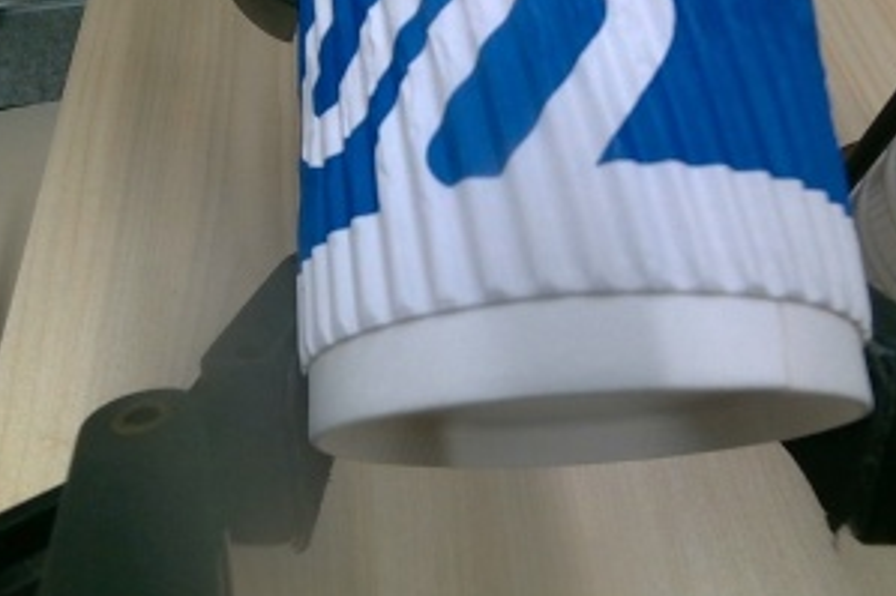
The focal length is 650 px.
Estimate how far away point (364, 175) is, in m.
0.062
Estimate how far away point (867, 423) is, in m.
0.071
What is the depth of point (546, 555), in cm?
16.3
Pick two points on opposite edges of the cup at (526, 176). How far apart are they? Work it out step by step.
Physical span ≈ 5.5 cm
Edge pixels: (301, 176), (840, 176)
Apparent span = 840 - 301 = 539 px
